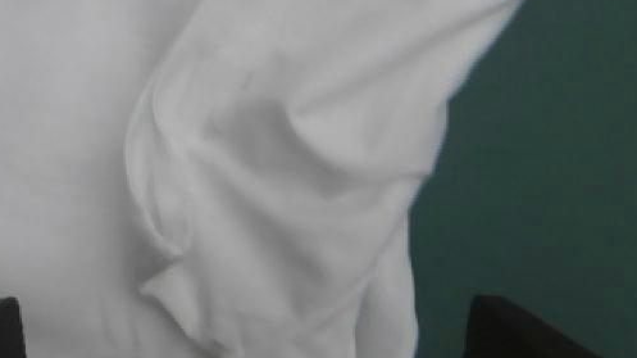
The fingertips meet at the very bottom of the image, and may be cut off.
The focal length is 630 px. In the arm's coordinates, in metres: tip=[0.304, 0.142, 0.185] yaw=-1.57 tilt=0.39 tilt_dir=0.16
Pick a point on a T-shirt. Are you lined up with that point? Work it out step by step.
T-shirt: at (150, 118)
Going straight down, the gripper lands at: (252, 283)
Offset right in the image ≈ -0.034 m
Offset up in the image ≈ 0.052 m
Image right, in the arm's axes = (cos(yaw), sin(yaw)) = (cos(-1.57), sin(-1.57)) = (0.001, -1.000)
Image up, in the arm's axes = (-sin(yaw), cos(yaw)) = (1.000, 0.001)
Move = offset right × image right + offset up × image up = -0.034 × (0.001, -1.000) + 0.052 × (1.000, 0.001) = (0.052, 0.034) m
Target = tip + move = (0.304, 0.142) + (0.052, 0.034) = (0.356, 0.176) m
Length of the move = √(0.052² + 0.034²) = 0.062 m
Lined up (within 0.02 m)? 0.062 ≥ 0.02, so no
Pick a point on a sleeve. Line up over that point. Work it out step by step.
Sleeve: at (287, 125)
Going straight down, the gripper lands at: (252, 283)
Offset right in the image ≈ 0.010 m
Offset up in the image ≈ 0.049 m
Image right, in the arm's axes = (cos(yaw), sin(yaw)) = (cos(-1.57), sin(-1.57)) = (0.001, -1.000)
Image up, in the arm's axes = (-sin(yaw), cos(yaw)) = (1.000, 0.001)
Move = offset right × image right + offset up × image up = 0.010 × (0.001, -1.000) + 0.049 × (1.000, 0.001) = (0.049, -0.010) m
Target = tip + move = (0.304, 0.142) + (0.049, -0.010) = (0.353, 0.132) m
Length of the move = √(0.049² + (-0.010)²) = 0.050 m
Lined up to begin with (within 0.02 m)? 0.050 ≥ 0.02, so no
